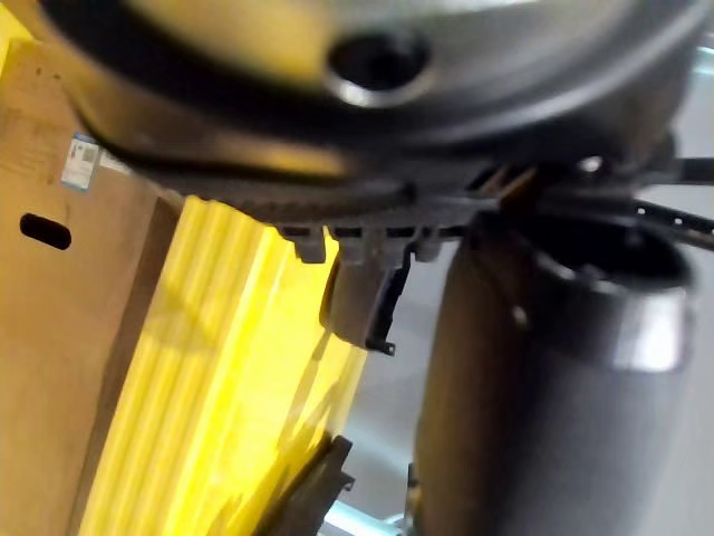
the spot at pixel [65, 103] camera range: 373 millimetres
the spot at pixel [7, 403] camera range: 450 millimetres
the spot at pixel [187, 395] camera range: 161 millimetres
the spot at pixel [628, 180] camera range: 50 millimetres
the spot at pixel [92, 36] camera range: 38 millimetres
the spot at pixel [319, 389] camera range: 341 millimetres
